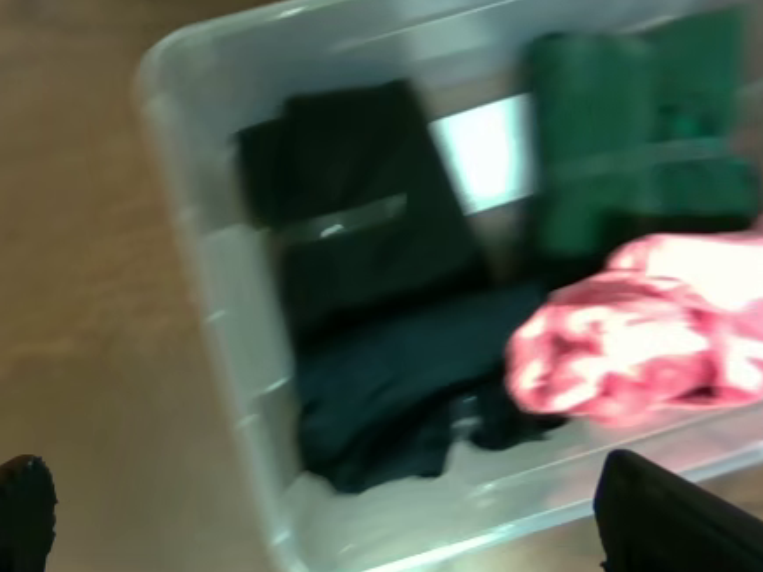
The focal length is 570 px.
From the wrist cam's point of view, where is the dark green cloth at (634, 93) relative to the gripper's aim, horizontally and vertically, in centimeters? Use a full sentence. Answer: To aim the arm at the dark green cloth at (634, 93), jog it 19.3 cm to the right and 2.4 cm up.
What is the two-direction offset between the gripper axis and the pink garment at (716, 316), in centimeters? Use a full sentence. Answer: In the end effector's frame, pointing the fingers straight at the pink garment at (716, 316) calls for a shift of 21.4 cm to the right and 7.6 cm down.
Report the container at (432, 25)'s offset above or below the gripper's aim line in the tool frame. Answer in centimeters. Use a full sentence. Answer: Measured in the wrist cam image, the container at (432, 25)'s vertical distance from the end effector's aim line is 6.2 cm up.
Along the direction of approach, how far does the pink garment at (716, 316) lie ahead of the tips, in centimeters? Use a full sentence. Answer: The remaining forward travel before the fingers are even with the pink garment at (716, 316) is 19.0 cm.
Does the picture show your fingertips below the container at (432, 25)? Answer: Yes.
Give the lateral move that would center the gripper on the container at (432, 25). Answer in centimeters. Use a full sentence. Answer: Relative to the jaws, the side-to-side position of the container at (432, 25) is 6.6 cm to the right.
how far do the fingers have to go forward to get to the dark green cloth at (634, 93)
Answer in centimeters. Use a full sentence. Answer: Along where the gripper points, the separation between its tips and the dark green cloth at (634, 93) is 28.5 cm.
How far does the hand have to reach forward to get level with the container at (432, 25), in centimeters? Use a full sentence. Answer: The forward distance from the fingertips along the gripper's axis to the container at (432, 25) is 27.5 cm.
